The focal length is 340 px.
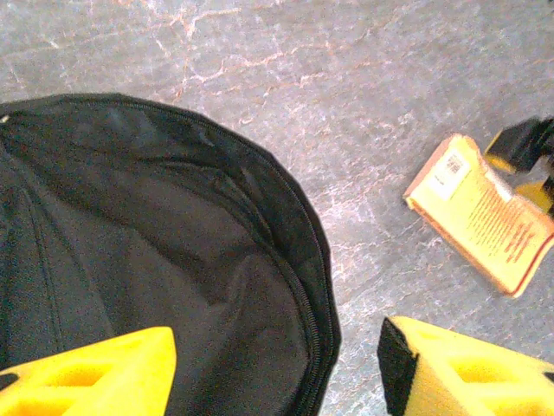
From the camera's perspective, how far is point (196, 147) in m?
0.286

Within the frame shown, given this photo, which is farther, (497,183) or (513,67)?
(513,67)

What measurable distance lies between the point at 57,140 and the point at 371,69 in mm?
360

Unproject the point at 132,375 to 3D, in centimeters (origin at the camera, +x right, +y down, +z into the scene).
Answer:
(-2.8, 3.4, 6.8)

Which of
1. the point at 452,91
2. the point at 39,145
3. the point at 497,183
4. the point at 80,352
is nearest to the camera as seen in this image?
the point at 80,352

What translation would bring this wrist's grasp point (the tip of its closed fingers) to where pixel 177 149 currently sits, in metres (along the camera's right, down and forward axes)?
(-0.081, -0.085, 0.192)

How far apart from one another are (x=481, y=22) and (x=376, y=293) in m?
0.444

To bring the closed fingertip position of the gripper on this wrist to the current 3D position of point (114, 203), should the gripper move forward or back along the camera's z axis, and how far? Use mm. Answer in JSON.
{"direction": "forward", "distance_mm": 178}

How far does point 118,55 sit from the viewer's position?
13.76 inches

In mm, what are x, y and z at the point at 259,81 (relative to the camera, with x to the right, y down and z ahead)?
(-15, -143, 385)

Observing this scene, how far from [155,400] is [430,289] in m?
0.367

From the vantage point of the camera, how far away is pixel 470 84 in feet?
1.540

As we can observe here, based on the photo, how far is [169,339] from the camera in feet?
0.296

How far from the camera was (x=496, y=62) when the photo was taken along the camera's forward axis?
19.42 inches

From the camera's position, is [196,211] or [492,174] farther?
[492,174]

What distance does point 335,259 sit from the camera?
36.0 centimetres

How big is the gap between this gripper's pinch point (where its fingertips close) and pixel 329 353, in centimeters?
14.3

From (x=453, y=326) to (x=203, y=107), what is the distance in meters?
0.365

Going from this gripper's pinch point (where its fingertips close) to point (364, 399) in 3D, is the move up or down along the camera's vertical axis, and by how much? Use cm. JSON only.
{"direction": "down", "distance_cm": 15.4}

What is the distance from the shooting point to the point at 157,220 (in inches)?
10.97

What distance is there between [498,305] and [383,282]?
15.4cm

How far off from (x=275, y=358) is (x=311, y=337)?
0.091 ft

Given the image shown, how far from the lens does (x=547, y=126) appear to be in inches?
13.91

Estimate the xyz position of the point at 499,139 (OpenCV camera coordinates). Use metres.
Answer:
(0.258, -0.078, 0.383)

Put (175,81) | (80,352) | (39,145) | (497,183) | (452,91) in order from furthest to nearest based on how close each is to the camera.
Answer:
1. (452,91)
2. (497,183)
3. (175,81)
4. (39,145)
5. (80,352)

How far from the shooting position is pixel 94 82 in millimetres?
337

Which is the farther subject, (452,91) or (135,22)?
(452,91)
